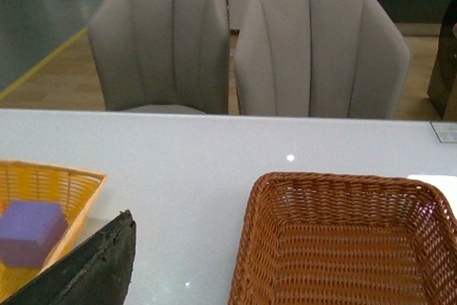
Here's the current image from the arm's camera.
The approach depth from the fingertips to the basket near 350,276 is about 251 mm.
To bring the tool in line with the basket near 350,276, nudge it right.
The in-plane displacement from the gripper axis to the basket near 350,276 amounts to 93 mm right and 311 mm down.
